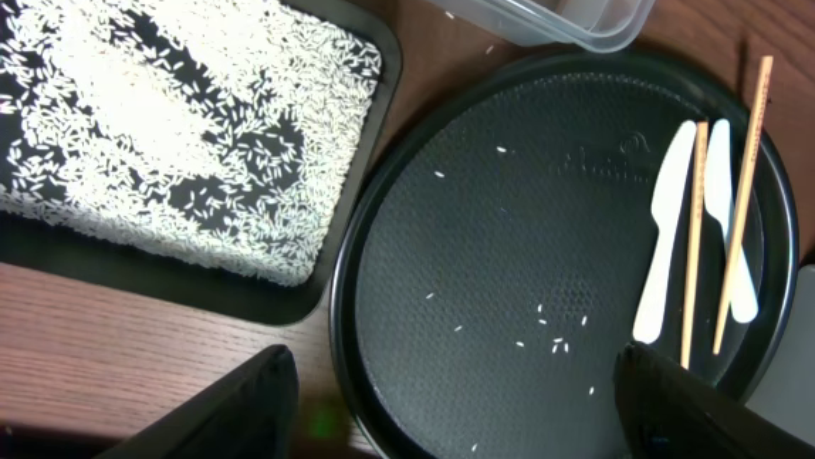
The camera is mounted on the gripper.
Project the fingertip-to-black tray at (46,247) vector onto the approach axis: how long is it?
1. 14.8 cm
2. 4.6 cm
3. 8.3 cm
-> 1
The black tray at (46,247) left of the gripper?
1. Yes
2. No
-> 1
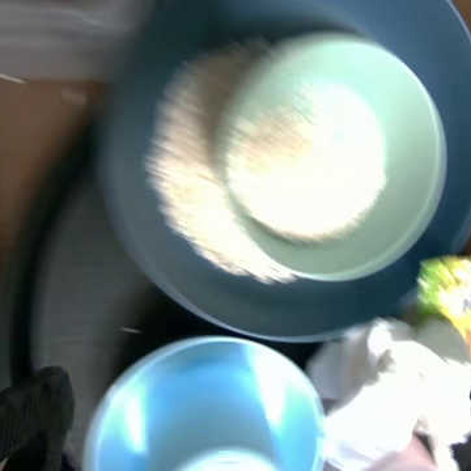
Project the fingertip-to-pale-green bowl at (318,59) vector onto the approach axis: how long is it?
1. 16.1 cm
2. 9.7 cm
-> 1
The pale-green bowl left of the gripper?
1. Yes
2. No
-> 2
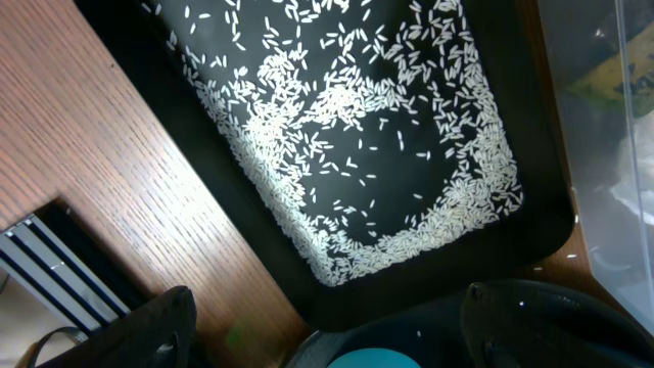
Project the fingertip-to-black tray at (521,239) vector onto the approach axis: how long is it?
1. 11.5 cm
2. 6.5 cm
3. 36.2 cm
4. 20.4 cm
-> 1
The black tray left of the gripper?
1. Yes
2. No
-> 2
